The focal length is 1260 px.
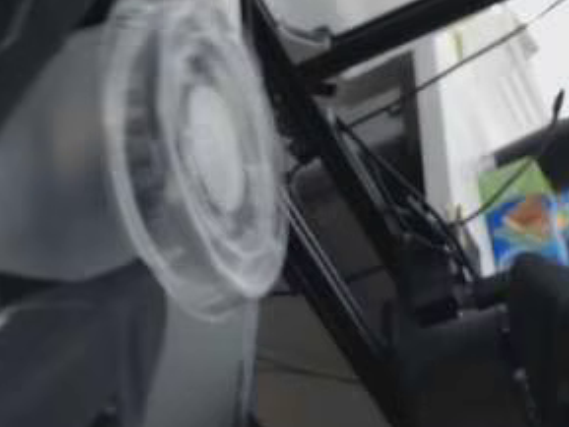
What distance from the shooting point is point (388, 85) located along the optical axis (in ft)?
4.40

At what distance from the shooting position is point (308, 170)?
2.901 feet

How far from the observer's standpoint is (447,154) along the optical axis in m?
1.15

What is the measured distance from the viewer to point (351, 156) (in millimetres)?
850

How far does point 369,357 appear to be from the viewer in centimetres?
74.0

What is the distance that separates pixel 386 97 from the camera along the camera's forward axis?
1.34 meters

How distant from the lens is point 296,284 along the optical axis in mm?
708
